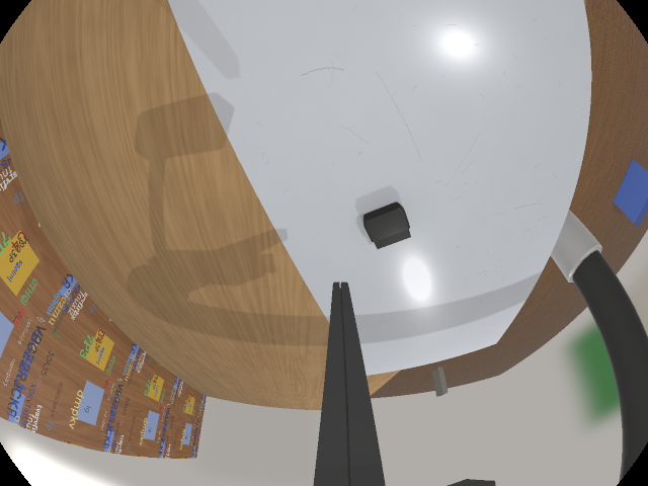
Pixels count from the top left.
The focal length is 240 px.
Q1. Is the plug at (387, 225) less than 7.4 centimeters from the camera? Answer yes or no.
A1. no

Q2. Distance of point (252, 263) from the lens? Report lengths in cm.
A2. roughly 23.2 centimeters

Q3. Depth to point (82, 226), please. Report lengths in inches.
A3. roughly 7.7 inches

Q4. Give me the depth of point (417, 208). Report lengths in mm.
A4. roughly 185 millimeters

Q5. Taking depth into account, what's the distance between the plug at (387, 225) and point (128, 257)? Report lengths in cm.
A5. roughly 30.8 centimeters

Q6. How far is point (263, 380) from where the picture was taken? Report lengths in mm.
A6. roughly 535 millimeters

